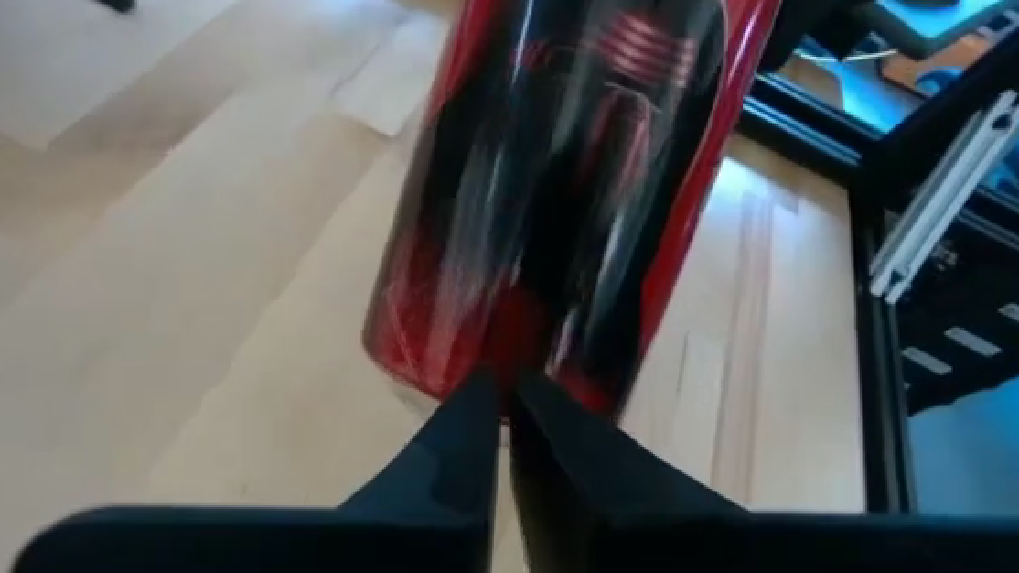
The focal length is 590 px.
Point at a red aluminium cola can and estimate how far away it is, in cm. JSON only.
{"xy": [604, 50], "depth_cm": 10.5}
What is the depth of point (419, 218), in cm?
12.1
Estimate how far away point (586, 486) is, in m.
0.062
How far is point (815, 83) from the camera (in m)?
0.539
